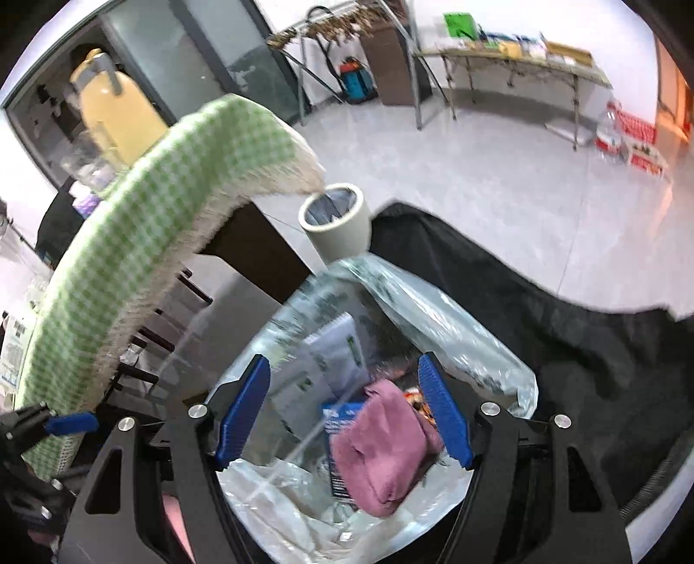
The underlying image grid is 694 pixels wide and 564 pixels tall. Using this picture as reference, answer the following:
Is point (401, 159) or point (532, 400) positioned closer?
point (532, 400)

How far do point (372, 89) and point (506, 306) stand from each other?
2566 millimetres

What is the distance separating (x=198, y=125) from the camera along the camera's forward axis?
197 mm

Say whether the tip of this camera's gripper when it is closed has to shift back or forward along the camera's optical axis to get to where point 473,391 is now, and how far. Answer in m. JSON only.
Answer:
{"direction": "back", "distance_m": 0.046}

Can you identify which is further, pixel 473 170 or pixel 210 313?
pixel 210 313

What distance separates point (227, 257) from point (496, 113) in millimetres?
1882

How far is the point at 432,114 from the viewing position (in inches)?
59.31

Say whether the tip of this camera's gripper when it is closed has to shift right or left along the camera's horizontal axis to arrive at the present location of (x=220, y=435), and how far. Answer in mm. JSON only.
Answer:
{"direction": "left", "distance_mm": 38}

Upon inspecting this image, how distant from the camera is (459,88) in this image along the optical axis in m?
1.481

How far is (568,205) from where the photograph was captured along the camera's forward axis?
2.602ft

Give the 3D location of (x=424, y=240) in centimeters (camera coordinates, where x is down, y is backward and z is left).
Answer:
(-6.4, -34.3, -10.5)

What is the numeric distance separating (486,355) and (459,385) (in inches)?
4.06

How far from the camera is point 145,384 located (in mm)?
1182

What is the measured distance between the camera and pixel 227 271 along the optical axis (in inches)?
53.96

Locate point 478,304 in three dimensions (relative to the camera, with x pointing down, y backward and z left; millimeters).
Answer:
(20, -301, -163)

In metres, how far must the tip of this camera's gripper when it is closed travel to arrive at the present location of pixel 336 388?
0.176

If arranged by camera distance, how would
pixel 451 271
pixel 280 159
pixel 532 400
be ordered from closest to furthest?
pixel 532 400
pixel 280 159
pixel 451 271

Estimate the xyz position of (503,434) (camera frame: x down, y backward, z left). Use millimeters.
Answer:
(42, -58, -45)

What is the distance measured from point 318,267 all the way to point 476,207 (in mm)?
693

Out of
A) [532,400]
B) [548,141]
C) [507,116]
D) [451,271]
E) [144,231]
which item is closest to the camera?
[532,400]

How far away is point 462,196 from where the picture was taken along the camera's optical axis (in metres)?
1.020

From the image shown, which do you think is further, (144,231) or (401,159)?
(401,159)

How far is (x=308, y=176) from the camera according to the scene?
0.284 meters

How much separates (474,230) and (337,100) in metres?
2.299

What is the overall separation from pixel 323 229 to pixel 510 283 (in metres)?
0.566

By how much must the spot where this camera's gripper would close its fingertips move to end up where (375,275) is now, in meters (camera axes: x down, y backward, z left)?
(-0.048, -0.108, -0.025)

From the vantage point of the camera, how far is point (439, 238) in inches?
13.09
